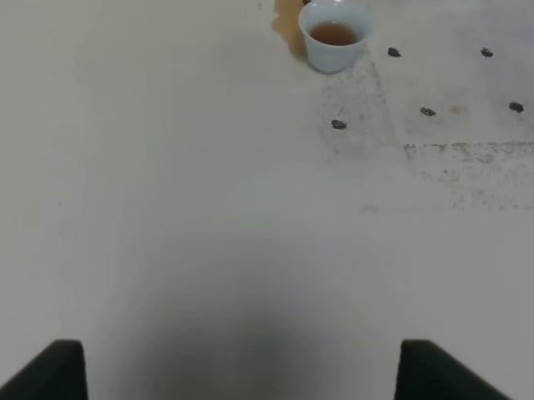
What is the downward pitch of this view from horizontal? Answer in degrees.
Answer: about 54 deg
